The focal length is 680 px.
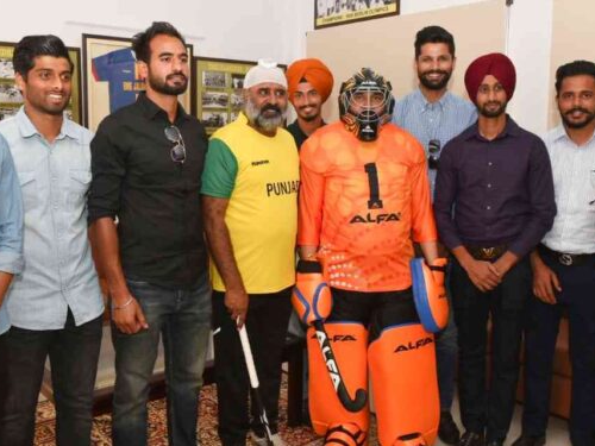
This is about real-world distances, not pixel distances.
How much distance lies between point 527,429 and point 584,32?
1944 mm

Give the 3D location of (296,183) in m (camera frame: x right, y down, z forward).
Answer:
(0.00, -0.15, 2.61)

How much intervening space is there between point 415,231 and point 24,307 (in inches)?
56.9

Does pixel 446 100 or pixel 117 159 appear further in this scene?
pixel 446 100

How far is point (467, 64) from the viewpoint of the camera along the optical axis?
3.91 meters

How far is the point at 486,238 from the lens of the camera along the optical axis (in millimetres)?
2736

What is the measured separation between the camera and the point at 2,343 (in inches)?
76.3

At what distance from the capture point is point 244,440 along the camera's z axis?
109 inches

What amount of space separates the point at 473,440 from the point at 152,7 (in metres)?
3.26

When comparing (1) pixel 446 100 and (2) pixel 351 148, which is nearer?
(2) pixel 351 148

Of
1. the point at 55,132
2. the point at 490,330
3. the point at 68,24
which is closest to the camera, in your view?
the point at 55,132

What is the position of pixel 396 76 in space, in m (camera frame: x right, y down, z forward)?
(0.64, -0.94, 4.36)

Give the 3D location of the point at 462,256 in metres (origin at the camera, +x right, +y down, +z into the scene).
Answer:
(0.67, 0.13, 2.74)

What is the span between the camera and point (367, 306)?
2.53 m

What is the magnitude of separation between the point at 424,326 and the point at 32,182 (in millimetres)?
1444

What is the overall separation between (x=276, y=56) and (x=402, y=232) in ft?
9.51

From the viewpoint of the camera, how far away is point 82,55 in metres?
4.14

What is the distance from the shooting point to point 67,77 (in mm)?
2153

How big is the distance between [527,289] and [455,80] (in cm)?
164

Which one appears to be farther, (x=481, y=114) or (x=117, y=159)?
(x=481, y=114)

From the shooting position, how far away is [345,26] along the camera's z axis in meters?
4.66

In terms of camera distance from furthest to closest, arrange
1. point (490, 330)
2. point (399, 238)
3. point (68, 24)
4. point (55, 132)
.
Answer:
point (68, 24) > point (490, 330) > point (399, 238) > point (55, 132)

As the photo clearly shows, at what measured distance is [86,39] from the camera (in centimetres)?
413
